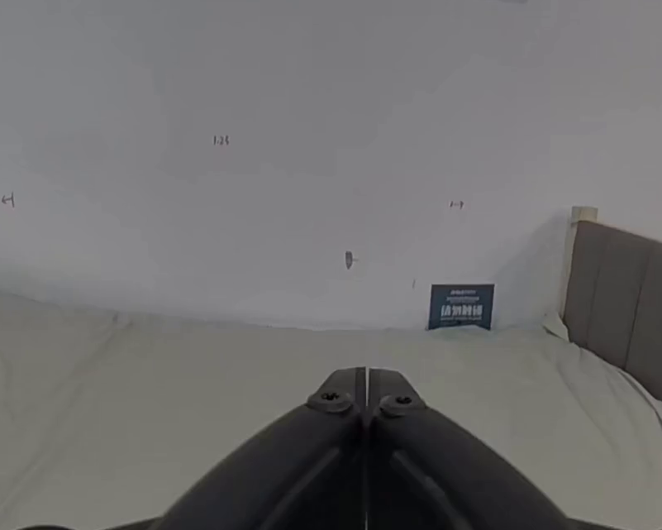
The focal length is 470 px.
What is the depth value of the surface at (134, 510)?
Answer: 52.0 centimetres
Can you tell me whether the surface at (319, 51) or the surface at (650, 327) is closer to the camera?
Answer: The surface at (650, 327)
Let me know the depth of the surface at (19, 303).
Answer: 108.2 centimetres
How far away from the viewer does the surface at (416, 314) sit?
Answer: 124.3 centimetres
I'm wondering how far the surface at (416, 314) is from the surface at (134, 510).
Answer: 88.2 centimetres
